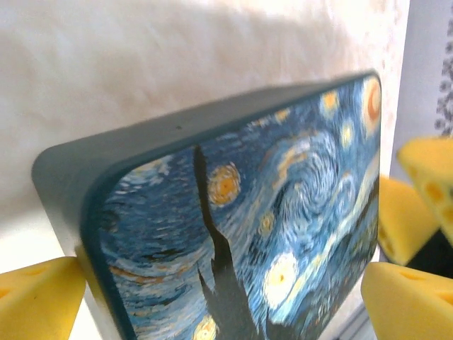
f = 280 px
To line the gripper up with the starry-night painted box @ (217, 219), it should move 0.2 centimeters left and 2.0 centimeters up.
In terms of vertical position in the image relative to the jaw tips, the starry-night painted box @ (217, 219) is further up.
